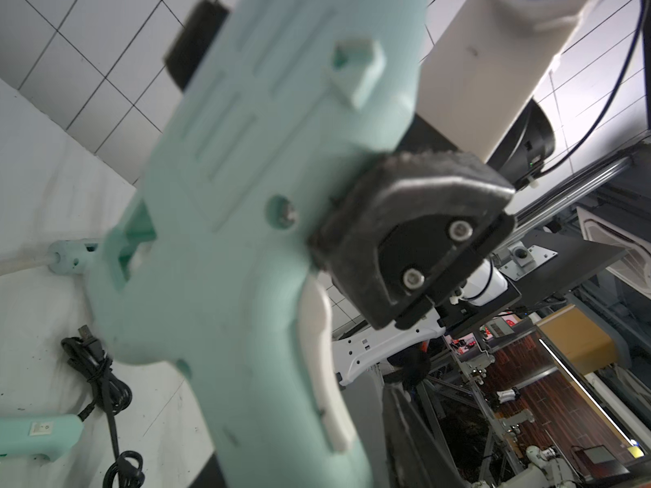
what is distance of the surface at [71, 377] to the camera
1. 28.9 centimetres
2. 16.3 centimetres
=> 1. 28.9 centimetres
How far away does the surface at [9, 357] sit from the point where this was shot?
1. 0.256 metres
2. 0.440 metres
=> 1. 0.256 metres
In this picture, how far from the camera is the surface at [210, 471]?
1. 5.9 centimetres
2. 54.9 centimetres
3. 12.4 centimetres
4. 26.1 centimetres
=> 1. 5.9 centimetres
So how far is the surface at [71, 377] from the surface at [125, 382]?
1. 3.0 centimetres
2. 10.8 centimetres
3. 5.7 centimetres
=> 3. 5.7 centimetres
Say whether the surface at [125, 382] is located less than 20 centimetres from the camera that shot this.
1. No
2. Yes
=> 1. No
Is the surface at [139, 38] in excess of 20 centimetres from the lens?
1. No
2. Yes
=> 2. Yes
